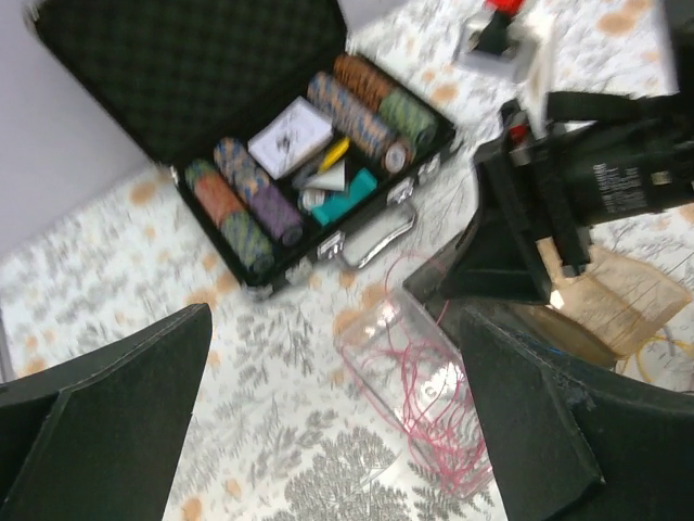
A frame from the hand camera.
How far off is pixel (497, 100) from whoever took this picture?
The camera is separated from pixel (497, 100) by 20.2 inches.
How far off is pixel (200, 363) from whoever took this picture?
The camera is separated from pixel (200, 363) by 5.5 inches.
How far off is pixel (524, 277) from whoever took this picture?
The camera is separated from pixel (524, 277) by 10.2 inches.
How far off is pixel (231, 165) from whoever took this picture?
The camera is separated from pixel (231, 165) by 20.1 inches.
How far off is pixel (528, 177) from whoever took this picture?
The camera is separated from pixel (528, 177) by 9.2 inches.
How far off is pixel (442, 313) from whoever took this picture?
The camera is separated from pixel (442, 313) by 15.7 inches.
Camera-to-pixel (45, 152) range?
In camera coordinates, pixel (45, 152) has a depth of 20.5 inches.
